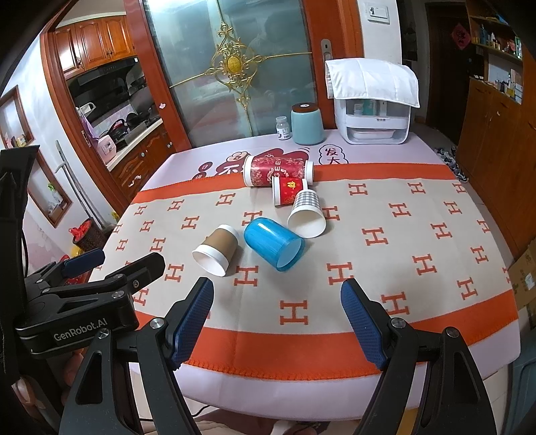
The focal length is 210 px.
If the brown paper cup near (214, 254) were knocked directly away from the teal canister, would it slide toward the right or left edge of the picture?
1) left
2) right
1
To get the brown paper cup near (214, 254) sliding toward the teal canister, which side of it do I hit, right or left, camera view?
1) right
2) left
2
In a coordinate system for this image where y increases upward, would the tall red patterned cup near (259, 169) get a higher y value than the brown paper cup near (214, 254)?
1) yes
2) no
1
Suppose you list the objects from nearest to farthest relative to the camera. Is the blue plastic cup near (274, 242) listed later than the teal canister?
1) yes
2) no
2
